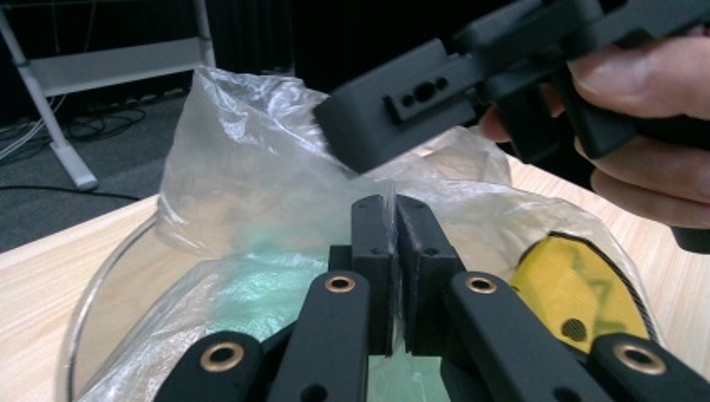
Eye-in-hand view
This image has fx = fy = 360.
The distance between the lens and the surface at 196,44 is 180.9 cm.
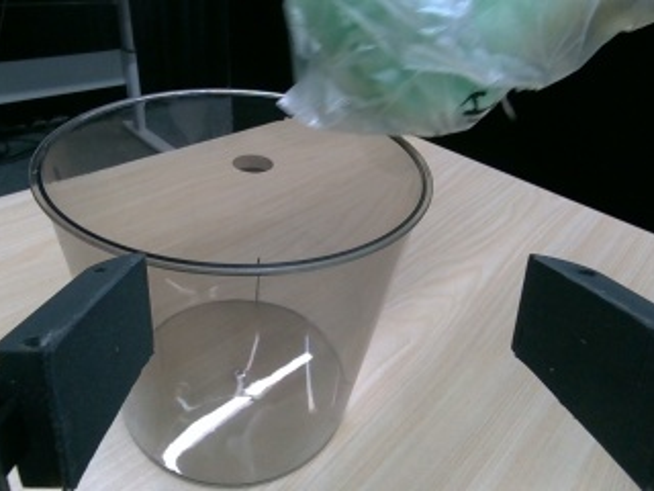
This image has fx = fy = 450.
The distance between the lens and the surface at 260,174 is 25.7 cm.
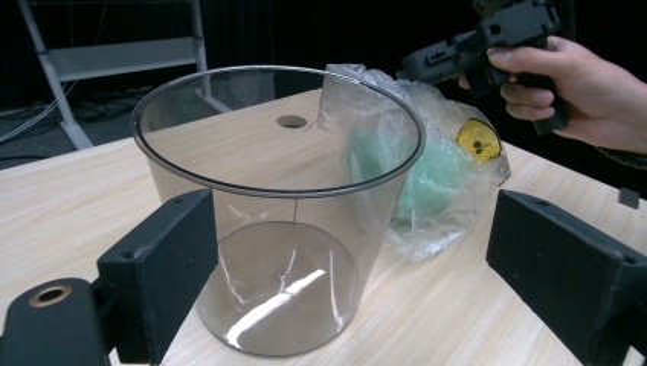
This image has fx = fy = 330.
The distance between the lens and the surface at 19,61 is 171.4 cm.
